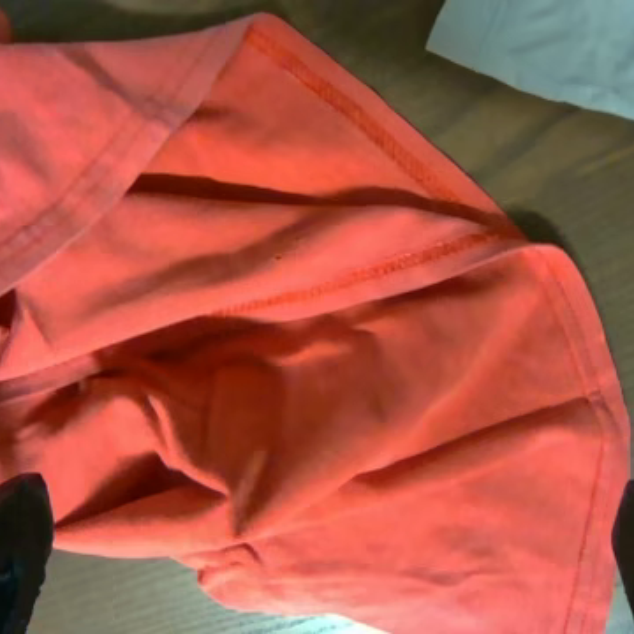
the orange cloth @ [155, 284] left-right relation to gripper - Left.
the orange cloth along-axis offset from the jaw tips - 12 cm.
